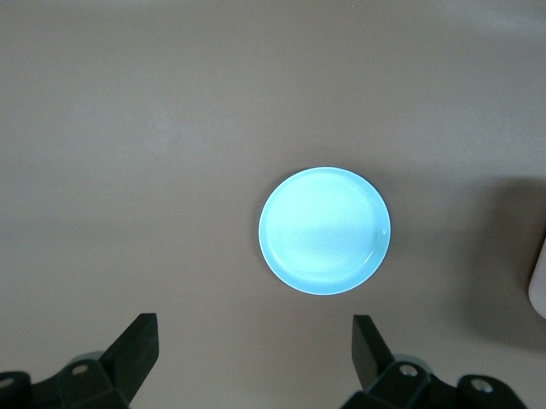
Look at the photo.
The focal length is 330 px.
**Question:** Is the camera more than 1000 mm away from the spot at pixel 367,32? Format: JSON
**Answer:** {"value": false}

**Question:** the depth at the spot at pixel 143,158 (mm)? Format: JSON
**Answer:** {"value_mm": 476}

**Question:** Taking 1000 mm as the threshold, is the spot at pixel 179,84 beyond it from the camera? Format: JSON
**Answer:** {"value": false}

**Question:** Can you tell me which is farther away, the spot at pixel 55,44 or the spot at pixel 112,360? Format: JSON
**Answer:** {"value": "spot at pixel 55,44"}

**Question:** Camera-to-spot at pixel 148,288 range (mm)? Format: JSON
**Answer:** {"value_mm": 507}

